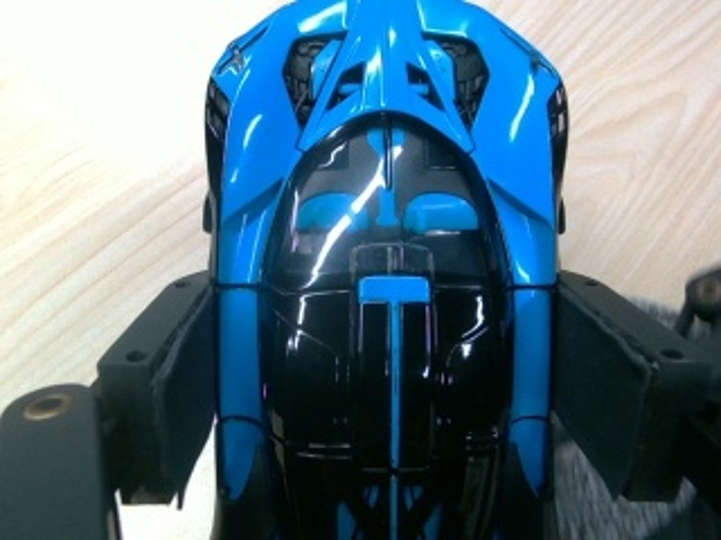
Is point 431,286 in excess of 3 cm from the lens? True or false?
True.
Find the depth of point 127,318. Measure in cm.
19.9 cm.
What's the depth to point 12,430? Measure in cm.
Close to 5.6 cm.
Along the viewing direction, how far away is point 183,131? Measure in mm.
Roughly 239 mm.
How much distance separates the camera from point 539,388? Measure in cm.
8.3 cm, roughly.
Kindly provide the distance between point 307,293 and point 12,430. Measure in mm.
My estimate is 42 mm.
